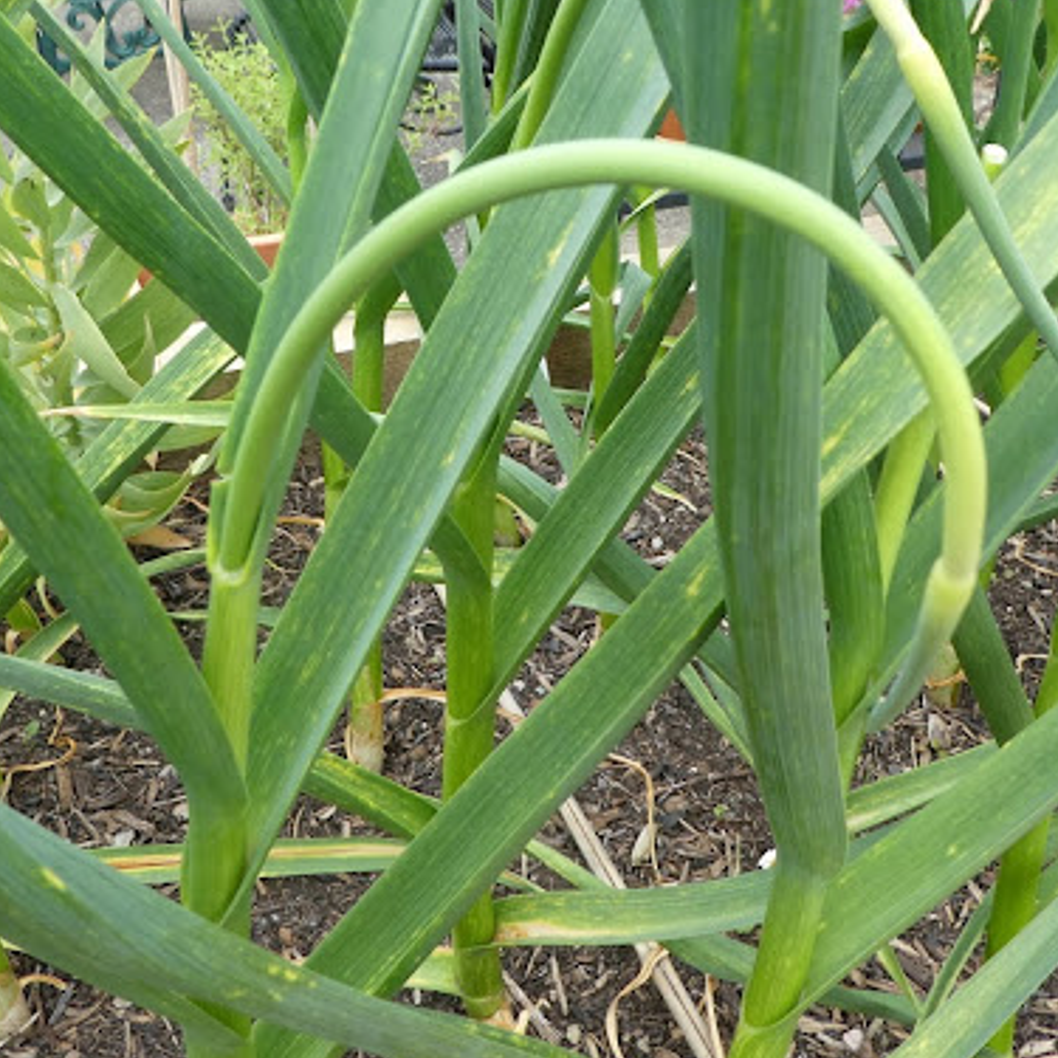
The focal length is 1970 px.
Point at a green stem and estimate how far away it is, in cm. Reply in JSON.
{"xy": [644, 173], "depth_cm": 45.1}
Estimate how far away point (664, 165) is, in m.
0.446
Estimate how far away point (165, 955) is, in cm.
65.3
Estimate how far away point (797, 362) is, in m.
0.563
